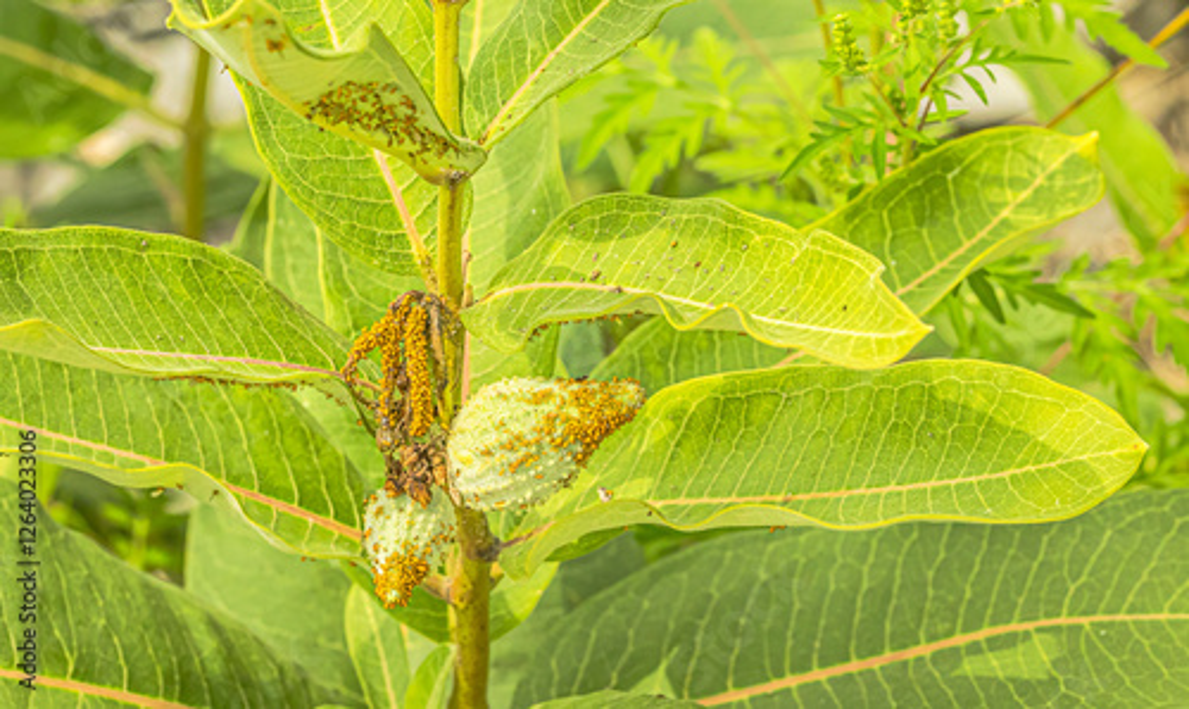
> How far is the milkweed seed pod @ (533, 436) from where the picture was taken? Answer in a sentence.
The camera sees the milkweed seed pod @ (533, 436) at a depth of 15.9 inches.
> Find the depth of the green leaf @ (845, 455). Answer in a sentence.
The depth of the green leaf @ (845, 455) is 16.6 inches.
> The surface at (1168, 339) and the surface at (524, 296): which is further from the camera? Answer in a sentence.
Between the surface at (1168, 339) and the surface at (524, 296), the greater distance from the camera belongs to the surface at (1168, 339).
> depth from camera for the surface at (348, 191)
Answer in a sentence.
The estimated depth of the surface at (348, 191) from the camera is 17.2 inches.
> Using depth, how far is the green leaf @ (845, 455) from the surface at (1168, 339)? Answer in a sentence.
A straight line from the green leaf @ (845, 455) to the surface at (1168, 339) would be 6.5 inches long.
